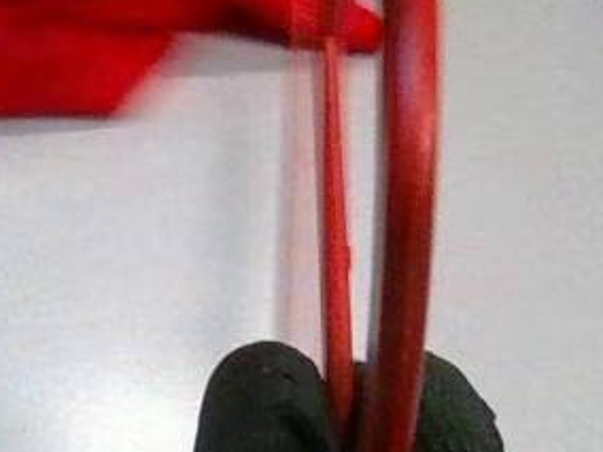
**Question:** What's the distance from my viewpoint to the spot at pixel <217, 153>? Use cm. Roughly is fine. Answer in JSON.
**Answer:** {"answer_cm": 38}

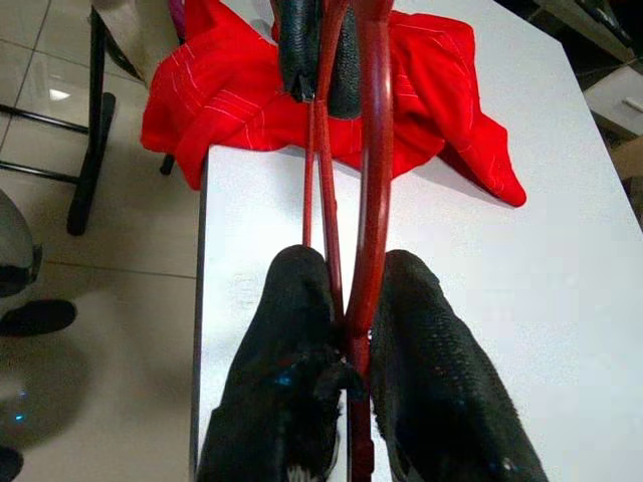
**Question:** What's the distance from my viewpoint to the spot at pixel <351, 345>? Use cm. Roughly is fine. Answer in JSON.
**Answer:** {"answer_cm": 7}

